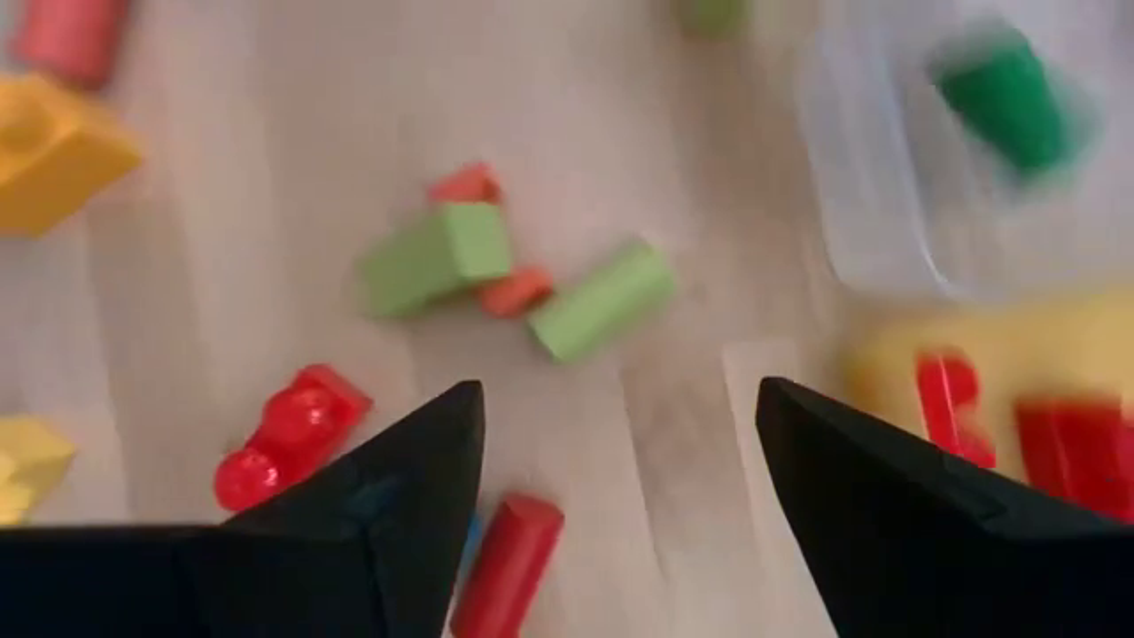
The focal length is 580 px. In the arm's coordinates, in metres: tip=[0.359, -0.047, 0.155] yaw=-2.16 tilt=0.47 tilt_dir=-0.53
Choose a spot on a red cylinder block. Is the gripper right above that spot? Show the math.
Red cylinder block: pixel (505, 567)
Spot straight below the gripper: (600, 397)
Error right in the image ≈ -0.040 m
Error up in the image ≈ -0.070 m
Image right, in the arm's axes = (cos(yaw), sin(yaw)) = (cos(-2.16), sin(-2.16)) = (-0.556, -0.831)
Image up, in the arm's axes = (-sin(yaw), cos(yaw)) = (0.831, -0.556)
Move = error right · image right + error up · image up = -0.040 · (-0.556, -0.831) + (-0.070) · (0.831, -0.556) = (-0.036, 0.072) m
Goal = tip + move = (0.359, -0.047) + (-0.036, 0.072) = (0.323, 0.025) m
Distance to move = √((-0.036)² + 0.072²) = 0.080 m
Lined up (within 0.02 m)? 0.080 ≥ 0.02, so no
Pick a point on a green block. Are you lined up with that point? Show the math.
Green block: pixel (1001, 98)
Spot straight below the gripper: (600, 397)
Error right in the image ≈ 0.148 m
Error up in the image ≈ 0.111 m
Image right, in the arm's axes = (cos(yaw), sin(yaw)) = (cos(-2.16), sin(-2.16)) = (-0.556, -0.831)
Image up, in the arm's axes = (-sin(yaw), cos(yaw)) = (0.831, -0.556)
Move = error right · image right + error up · image up = 0.148 · (-0.556, -0.831) + 0.111 · (0.831, -0.556) = (0.010, -0.185) m
Goal = tip + move = (0.359, -0.047) + (0.010, -0.185) = (0.369, -0.232) m
Distance to move = √(0.010² + (-0.185)²) = 0.185 m
Lined up (within 0.02 m)? 0.185 ≥ 0.02, so no
